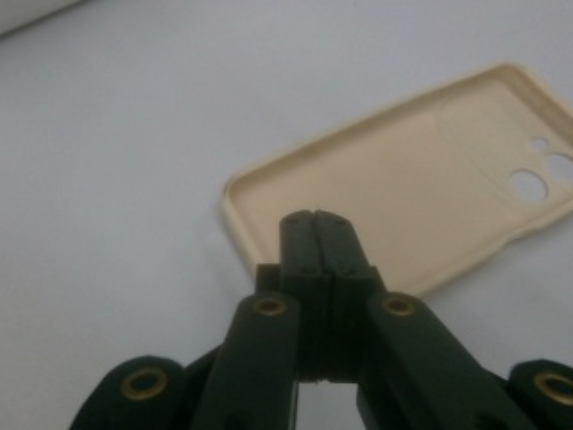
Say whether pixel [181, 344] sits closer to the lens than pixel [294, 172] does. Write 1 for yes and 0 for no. 1
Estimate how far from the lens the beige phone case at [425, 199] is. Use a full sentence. In camera coordinates, the beige phone case at [425, 199] has a depth of 172 millimeters.
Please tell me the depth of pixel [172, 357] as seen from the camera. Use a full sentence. In camera coordinates, pixel [172, 357] has a depth of 142 millimeters.
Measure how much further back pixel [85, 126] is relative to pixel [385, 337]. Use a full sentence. The front-to-back separation from pixel [385, 337] back to pixel [85, 126] is 126 millimeters.
